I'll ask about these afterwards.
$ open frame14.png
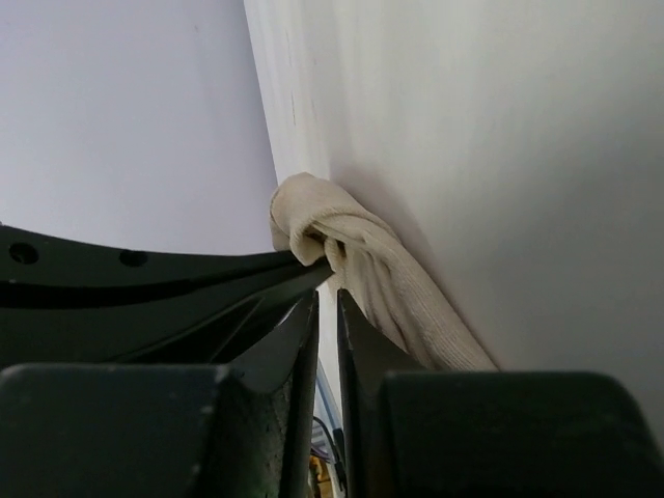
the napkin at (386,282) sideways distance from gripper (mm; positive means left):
-20
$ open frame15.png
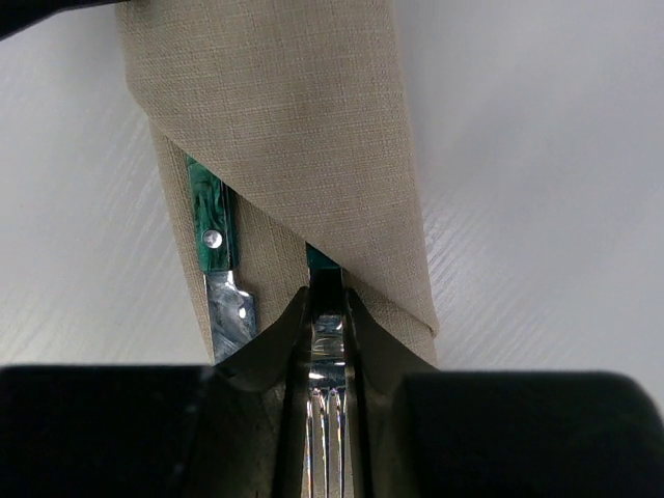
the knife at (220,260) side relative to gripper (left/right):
left
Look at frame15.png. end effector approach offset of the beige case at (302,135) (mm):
20
